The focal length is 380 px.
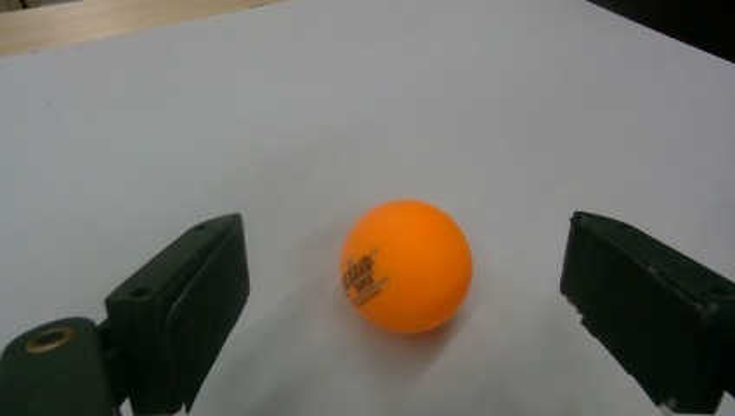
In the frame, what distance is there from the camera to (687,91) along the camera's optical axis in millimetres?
254

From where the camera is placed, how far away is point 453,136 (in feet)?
0.625

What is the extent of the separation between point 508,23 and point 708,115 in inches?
5.69

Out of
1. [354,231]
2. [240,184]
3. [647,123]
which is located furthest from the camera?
[647,123]

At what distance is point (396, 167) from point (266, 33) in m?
0.131

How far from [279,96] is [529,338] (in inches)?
6.19

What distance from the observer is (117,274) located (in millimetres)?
122

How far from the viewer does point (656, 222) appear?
17.0 centimetres

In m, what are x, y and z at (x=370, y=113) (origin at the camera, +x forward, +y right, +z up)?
(0.194, 0.002, 0.048)

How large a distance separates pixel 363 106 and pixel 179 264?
0.477ft

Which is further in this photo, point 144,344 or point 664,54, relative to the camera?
point 664,54

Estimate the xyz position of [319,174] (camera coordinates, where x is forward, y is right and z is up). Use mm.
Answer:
(162, -20, 14)

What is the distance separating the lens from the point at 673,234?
16.6 centimetres

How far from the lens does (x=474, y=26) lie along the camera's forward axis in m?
0.275

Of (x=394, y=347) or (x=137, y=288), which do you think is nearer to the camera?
(x=137, y=288)

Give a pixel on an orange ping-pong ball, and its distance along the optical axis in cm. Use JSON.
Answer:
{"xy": [404, 266], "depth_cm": 9.8}

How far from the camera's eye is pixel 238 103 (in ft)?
0.608

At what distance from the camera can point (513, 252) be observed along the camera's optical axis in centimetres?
14.9
